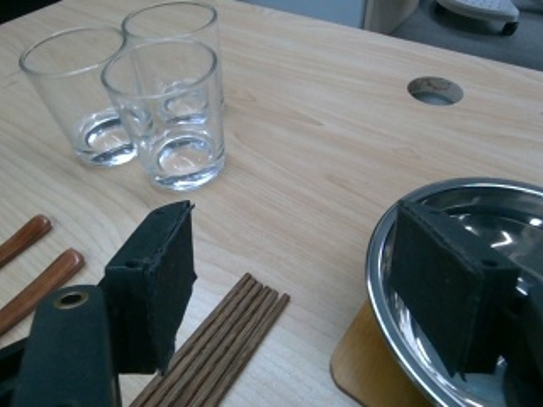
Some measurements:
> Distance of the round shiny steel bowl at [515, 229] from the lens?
about 20.2 centimeters
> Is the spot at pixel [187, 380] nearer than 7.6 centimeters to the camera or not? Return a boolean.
false
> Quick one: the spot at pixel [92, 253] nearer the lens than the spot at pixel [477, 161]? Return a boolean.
true
